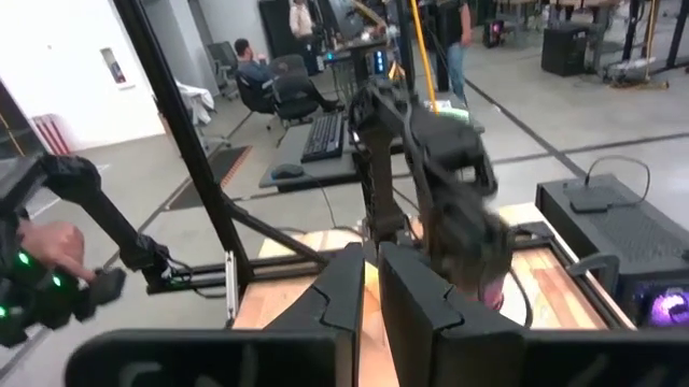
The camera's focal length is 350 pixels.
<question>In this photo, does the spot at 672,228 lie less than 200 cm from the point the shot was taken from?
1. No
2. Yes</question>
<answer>2</answer>
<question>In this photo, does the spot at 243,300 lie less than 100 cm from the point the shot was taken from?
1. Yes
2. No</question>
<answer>1</answer>
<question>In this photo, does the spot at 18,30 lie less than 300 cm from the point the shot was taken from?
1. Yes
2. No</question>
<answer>2</answer>
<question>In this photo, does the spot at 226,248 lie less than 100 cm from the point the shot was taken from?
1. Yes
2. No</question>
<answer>1</answer>
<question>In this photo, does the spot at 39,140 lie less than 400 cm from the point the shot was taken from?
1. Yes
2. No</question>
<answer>2</answer>
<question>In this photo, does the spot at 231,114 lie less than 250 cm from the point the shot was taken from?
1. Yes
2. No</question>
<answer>2</answer>
